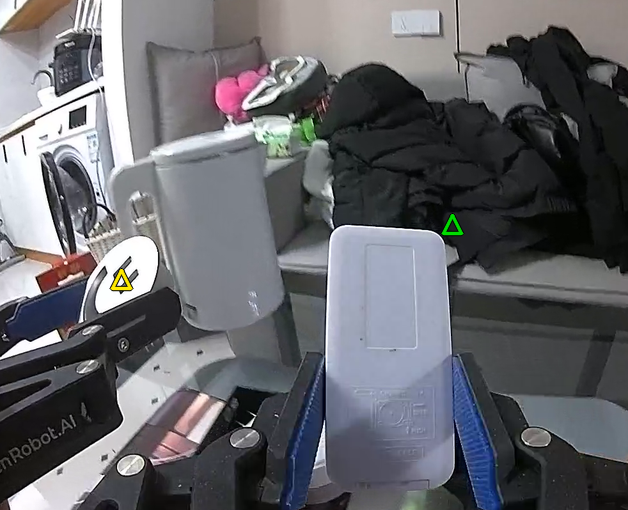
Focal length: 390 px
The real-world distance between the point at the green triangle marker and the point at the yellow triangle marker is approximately 72.8 centimetres.
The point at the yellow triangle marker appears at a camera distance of 17.3 centimetres.
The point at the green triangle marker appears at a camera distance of 78.7 centimetres.
